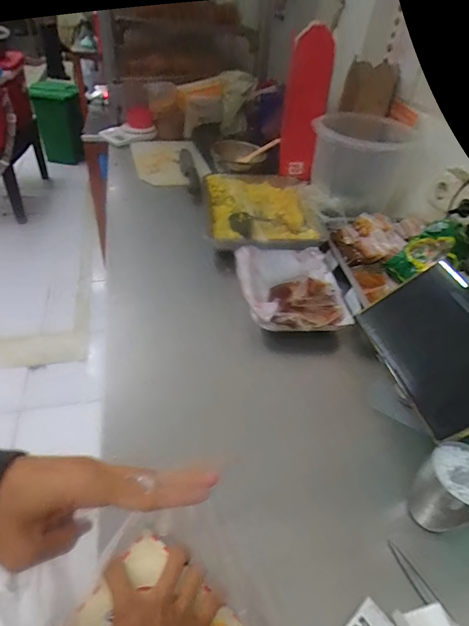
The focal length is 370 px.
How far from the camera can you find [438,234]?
814 mm

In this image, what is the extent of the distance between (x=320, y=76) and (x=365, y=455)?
96.1 cm

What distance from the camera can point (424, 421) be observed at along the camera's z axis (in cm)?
57.5

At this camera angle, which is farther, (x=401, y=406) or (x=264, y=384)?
(x=264, y=384)

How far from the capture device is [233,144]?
1.23 m

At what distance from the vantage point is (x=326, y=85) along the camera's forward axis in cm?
101.3

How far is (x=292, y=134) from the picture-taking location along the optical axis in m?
1.09

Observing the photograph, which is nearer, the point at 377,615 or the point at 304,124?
the point at 377,615

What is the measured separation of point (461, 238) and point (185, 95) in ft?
4.17

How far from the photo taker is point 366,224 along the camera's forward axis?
939mm

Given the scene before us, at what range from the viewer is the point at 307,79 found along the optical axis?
102.3cm

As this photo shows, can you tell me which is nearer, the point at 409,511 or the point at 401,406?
the point at 409,511

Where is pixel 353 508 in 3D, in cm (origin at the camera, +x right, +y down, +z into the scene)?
(17.0, 27.9, 53.3)

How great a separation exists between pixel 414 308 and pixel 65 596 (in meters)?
0.59

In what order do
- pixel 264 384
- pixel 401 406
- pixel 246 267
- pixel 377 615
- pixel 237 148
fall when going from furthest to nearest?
pixel 237 148, pixel 246 267, pixel 264 384, pixel 401 406, pixel 377 615

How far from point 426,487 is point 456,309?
10.82 inches

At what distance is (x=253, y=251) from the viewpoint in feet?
2.71

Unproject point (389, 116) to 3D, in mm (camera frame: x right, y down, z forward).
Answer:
(456, -577, 1098)

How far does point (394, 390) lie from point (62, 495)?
52.5 centimetres

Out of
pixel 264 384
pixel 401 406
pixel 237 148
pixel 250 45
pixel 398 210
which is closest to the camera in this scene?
pixel 401 406

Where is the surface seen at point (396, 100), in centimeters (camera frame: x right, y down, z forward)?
(46.6, -61.2, 107.3)

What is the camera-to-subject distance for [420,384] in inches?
23.20

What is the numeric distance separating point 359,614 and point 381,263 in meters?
0.66
